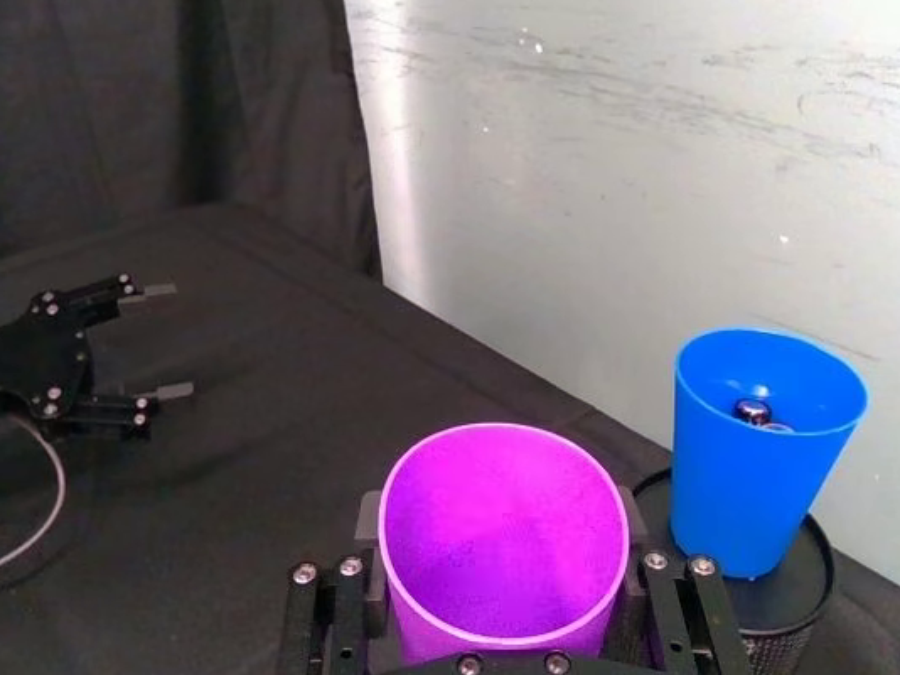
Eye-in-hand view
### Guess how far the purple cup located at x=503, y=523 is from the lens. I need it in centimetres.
About 17.3 cm

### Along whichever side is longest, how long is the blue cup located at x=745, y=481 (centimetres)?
About 9.4 cm

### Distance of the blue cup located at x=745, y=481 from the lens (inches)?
About 8.8 in

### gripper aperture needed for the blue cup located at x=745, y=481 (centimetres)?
About 5.4 cm

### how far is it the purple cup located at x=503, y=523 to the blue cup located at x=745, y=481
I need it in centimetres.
About 10.1 cm

